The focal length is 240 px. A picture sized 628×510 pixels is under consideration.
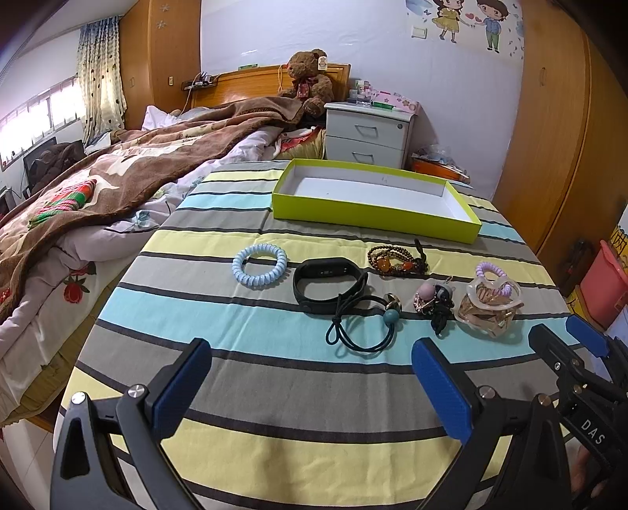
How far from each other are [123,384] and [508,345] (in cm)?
34.0

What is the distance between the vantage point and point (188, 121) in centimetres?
113.2

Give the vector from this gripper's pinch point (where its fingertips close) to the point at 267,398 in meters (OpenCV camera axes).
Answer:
(-0.028, 0.050, 0.012)

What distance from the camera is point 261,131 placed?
819mm

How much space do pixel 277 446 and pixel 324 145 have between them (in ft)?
3.95

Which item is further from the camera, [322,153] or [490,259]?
[322,153]

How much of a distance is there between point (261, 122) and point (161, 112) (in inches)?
52.71

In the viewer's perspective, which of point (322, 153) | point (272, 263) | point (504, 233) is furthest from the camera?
point (322, 153)

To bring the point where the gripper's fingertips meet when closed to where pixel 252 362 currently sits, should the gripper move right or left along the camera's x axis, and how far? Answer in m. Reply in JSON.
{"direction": "left", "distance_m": 0.041}

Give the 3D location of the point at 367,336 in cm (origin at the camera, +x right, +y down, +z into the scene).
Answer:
(4.5, 5.2, 18.1)

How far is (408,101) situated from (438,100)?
24.2cm

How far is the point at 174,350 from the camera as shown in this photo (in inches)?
6.35

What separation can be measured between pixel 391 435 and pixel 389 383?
3.9cm

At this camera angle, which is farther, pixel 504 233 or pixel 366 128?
pixel 366 128

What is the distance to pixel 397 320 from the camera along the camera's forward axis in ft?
0.60

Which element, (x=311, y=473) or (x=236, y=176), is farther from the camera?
(x=236, y=176)

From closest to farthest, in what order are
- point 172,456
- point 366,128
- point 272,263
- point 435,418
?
point 172,456, point 435,418, point 272,263, point 366,128

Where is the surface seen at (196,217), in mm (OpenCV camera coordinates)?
(-157, -72, 301)

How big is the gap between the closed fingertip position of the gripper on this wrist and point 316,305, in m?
0.06

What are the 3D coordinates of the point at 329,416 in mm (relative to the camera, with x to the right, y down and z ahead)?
(12, 94, 134)

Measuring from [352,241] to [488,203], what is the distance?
0.37m

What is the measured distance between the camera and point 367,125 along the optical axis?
0.93 metres

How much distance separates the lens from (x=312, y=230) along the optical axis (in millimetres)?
283

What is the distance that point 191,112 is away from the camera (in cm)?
142.4

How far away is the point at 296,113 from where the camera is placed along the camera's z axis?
1048mm

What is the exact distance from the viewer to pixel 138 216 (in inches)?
17.25

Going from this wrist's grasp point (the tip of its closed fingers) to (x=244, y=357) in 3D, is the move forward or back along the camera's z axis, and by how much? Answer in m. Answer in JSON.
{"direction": "forward", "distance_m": 0.033}
